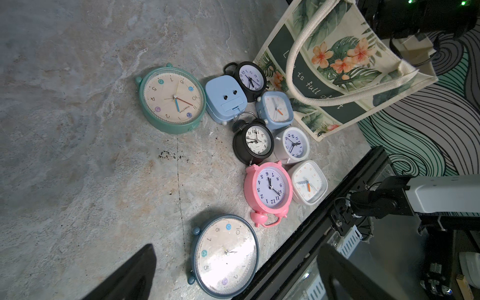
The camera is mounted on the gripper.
For a time-of-flight sensor at the lens, would the blue-rimmed alarm clock at x=274, y=106 or the handle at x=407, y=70 return its echo later? Answer the blue-rimmed alarm clock at x=274, y=106 or the handle. -> the blue-rimmed alarm clock
Dragging the mouse pointer from the handle to the blue-rimmed alarm clock at x=274, y=106 in this image, which way would it move, left or right? -> left
Explaining to a person looking back at the camera: is the blue-rimmed alarm clock at x=274, y=106 on their left or right relative to the big teal alarm clock at x=172, y=96? -> left
A rope from the camera is just long enough to reach the blue-rimmed alarm clock at x=274, y=106. Would it reach the handle too? -> yes
To get farther from the handle, which way should the gripper slide sideways in the camera's view, left or right? -> left
